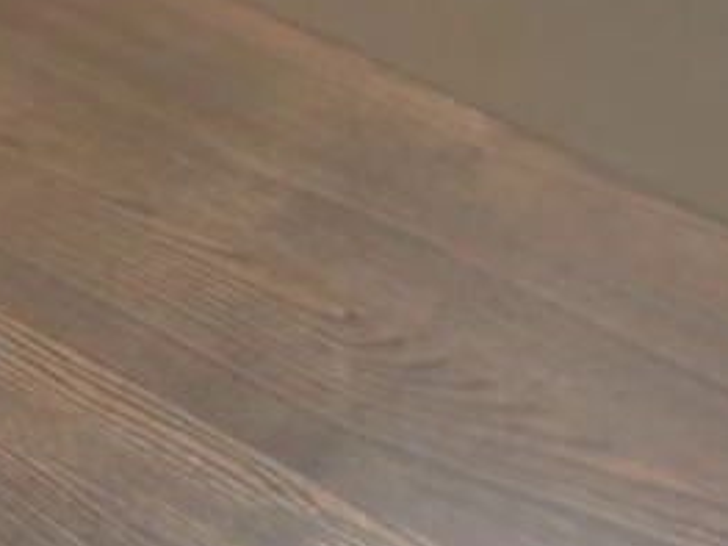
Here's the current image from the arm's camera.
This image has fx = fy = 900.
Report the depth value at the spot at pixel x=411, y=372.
About 0.577 meters
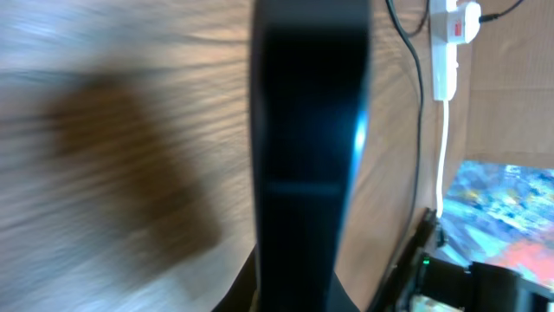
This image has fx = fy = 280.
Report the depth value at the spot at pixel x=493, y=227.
About 0.947 meters
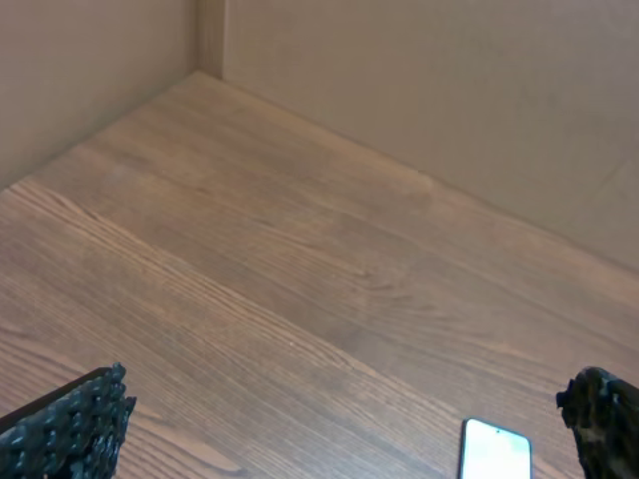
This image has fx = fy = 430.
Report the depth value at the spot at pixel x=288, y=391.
About 0.470 meters
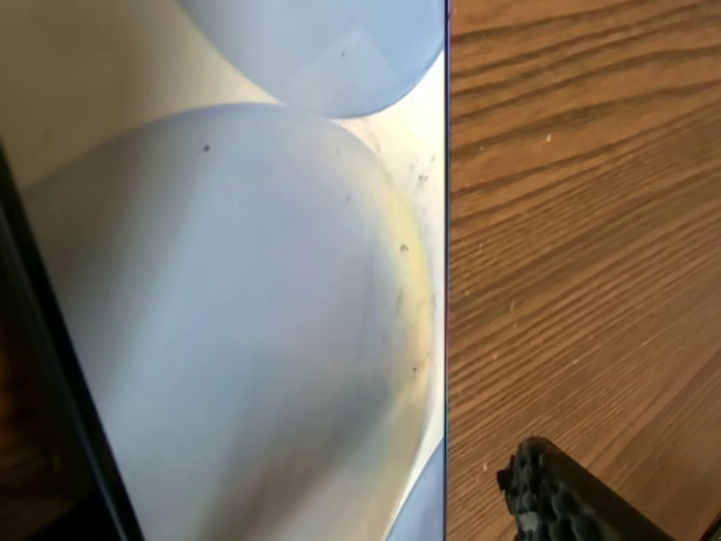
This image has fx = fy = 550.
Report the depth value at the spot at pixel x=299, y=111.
About 0.080 meters
